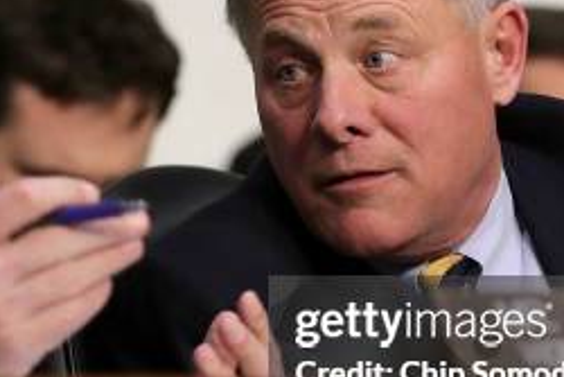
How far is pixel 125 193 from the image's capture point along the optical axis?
4563 mm

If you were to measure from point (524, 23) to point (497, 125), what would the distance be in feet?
1.24

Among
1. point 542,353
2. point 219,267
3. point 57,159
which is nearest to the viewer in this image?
point 542,353

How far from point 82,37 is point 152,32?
0.47 feet

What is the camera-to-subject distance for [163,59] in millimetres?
7476

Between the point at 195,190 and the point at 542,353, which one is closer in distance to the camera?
the point at 542,353

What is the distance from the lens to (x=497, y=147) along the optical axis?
14.6ft

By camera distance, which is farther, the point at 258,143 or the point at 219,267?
the point at 258,143

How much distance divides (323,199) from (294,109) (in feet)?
0.30

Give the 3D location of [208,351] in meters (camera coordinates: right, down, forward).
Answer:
(-0.06, 0.14, 3.63)

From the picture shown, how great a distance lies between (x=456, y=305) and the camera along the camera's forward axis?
2749 millimetres

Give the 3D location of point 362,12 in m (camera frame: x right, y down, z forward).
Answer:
(0.08, -0.17, 4.23)

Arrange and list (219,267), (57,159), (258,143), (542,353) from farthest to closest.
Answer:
(57,159) → (258,143) → (219,267) → (542,353)

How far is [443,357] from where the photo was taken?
2.72 meters

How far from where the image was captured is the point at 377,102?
13.8 feet

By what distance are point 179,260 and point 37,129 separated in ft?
10.9

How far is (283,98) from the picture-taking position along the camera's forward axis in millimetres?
4231

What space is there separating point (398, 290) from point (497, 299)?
3.2 inches

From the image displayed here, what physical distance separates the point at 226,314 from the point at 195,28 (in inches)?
178

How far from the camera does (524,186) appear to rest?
4524mm

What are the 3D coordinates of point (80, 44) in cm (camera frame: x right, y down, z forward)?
(-34, -25, 743)

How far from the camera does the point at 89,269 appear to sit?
3.35 m

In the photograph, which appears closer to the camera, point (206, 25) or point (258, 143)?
point (258, 143)
